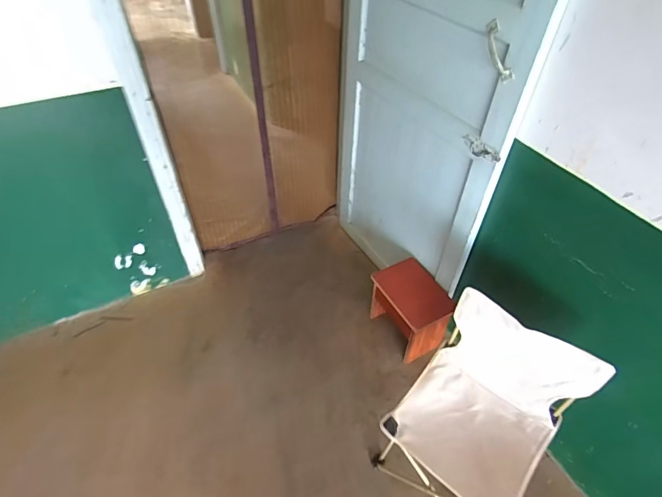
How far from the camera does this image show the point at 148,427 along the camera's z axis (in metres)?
1.507

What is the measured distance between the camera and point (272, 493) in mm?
1323

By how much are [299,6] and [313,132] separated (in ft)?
2.349

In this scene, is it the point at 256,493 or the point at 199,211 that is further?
the point at 199,211

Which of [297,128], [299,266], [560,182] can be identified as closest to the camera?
[560,182]

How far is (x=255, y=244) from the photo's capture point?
2.047 metres

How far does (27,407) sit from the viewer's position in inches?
58.97

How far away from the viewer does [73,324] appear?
166.5cm

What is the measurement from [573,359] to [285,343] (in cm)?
108.4

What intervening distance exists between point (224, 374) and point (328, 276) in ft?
2.508

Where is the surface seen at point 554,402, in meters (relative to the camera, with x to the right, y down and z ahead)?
(0.628, 0.432, 1.123)

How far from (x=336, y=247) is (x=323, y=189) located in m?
0.844

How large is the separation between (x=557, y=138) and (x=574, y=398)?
67.0 cm

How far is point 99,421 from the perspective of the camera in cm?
150.6

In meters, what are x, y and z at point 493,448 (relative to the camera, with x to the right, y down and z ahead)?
(0.451, 0.558, 1.111)

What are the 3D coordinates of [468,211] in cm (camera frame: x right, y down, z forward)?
(44.1, -11.9, 127.9)

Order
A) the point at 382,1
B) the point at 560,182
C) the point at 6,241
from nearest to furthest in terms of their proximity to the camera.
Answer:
1. the point at 560,182
2. the point at 382,1
3. the point at 6,241

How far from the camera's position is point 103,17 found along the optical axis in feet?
3.589

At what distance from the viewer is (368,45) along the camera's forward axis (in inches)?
55.33

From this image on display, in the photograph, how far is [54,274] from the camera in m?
1.669

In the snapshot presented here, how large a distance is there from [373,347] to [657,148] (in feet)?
3.811

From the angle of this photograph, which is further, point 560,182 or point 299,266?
point 299,266
